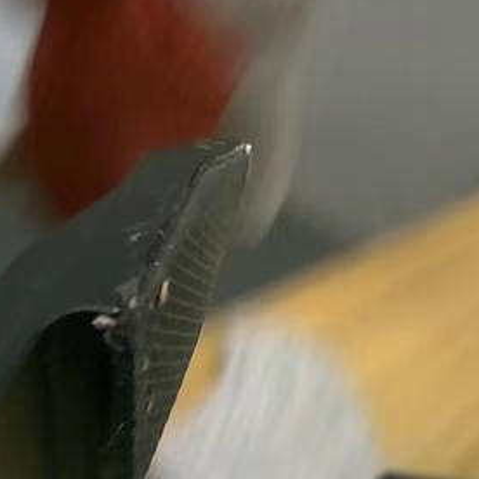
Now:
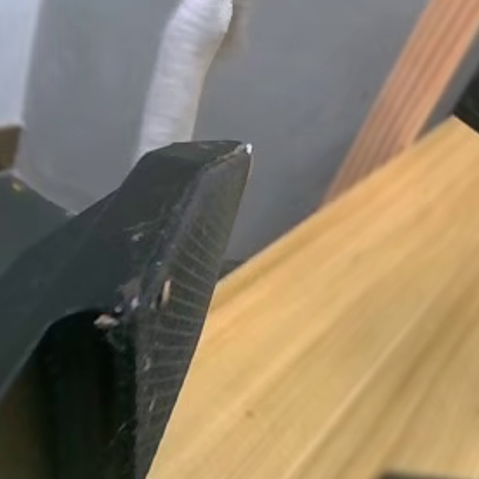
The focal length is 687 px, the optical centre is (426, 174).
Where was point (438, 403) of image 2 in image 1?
out of view
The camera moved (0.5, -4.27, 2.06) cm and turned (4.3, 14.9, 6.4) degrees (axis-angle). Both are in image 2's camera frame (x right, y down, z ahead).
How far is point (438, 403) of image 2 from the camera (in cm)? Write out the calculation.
In image 1: out of view, so can't triangulate
Depth ≈ 42.7 cm
